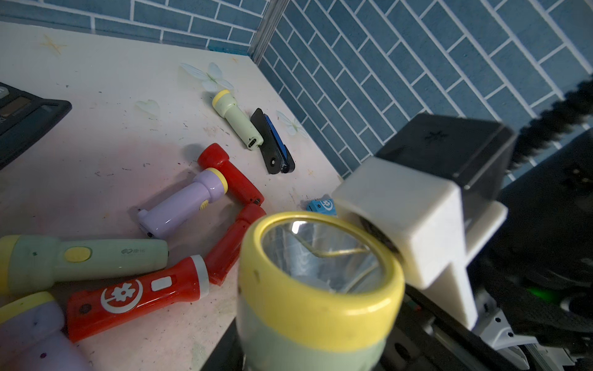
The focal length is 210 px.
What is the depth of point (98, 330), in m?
0.184
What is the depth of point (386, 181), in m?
0.066
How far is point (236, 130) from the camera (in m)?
0.432
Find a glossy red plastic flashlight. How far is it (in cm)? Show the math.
Pixel: (99, 309)
Opposite edges: (129, 280), (142, 315)
Apparent span = √((142 − 129)² + (315 − 280)²) = 37 px
Real span ≈ 3.5 cm
Distance from the camera = focal length × real span / apparent span = 210 × 3.5 / 37 = 19.9 cm
